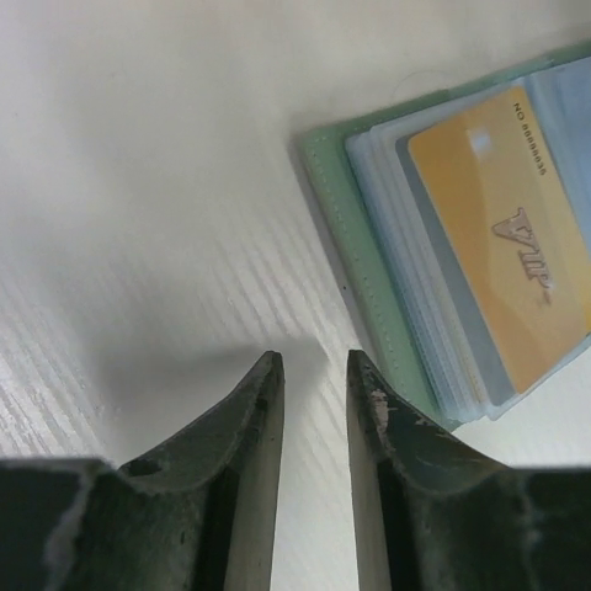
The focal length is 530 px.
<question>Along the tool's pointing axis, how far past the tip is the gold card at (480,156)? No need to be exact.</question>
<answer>about 5 centimetres</answer>
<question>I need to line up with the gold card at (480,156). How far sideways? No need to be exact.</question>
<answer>5 centimetres to the right</answer>
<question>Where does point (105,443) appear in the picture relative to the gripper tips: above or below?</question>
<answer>below</answer>
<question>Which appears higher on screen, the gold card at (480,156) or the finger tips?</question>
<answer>the gold card at (480,156)</answer>
